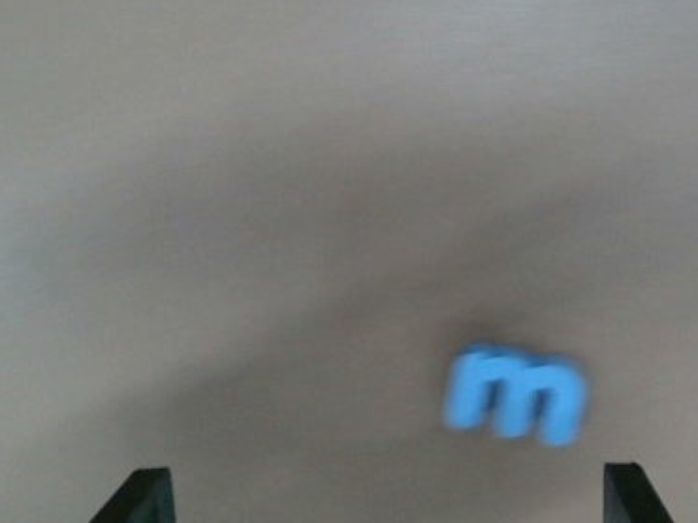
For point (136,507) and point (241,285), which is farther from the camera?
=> point (241,285)
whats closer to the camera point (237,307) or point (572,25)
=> point (572,25)
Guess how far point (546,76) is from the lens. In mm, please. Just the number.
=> 192
